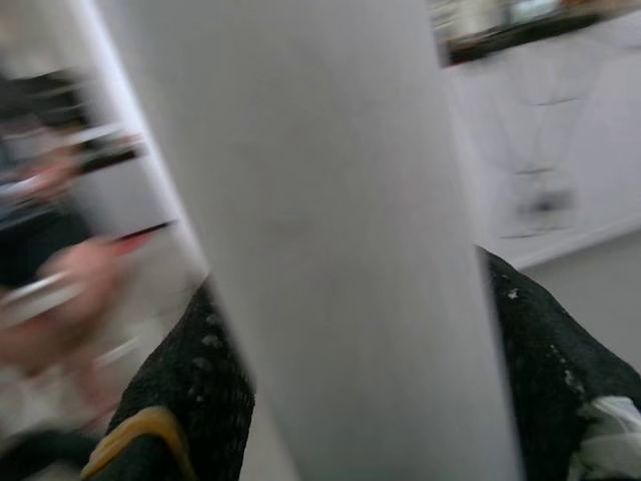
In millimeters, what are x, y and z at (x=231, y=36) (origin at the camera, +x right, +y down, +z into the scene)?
(-15, -33, 67)

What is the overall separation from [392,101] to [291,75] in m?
0.02

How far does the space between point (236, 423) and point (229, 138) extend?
50mm

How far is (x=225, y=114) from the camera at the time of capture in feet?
0.23

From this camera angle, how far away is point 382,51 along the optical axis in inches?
2.75

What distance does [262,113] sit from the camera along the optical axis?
0.229ft

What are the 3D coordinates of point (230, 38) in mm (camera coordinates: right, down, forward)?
(-15, -33, 67)

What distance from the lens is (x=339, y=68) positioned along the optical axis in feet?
0.23

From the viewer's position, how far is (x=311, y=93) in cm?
6.9

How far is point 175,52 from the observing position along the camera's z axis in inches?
2.76

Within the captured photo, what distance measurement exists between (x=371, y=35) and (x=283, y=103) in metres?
0.02

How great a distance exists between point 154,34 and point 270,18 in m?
0.02

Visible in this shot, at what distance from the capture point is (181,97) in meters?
0.07

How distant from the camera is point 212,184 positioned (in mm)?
76

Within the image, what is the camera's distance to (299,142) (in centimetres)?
7.1

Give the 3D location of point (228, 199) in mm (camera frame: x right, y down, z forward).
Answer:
(-17, -7, 75)
